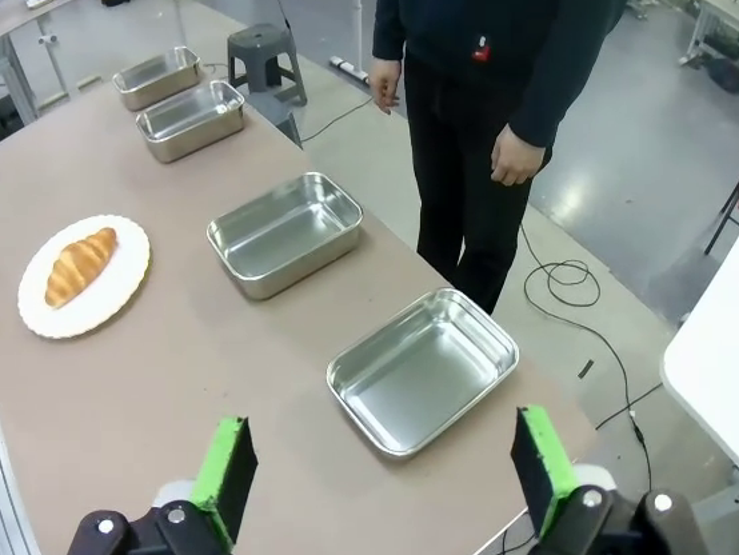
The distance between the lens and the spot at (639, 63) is 2957 mm.
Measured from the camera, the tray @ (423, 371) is 538 mm away.
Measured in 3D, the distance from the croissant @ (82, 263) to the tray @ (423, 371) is 485 mm.
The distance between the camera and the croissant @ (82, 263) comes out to 594 mm.
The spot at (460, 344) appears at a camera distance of 554 mm.
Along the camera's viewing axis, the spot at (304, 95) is 2484 mm out.
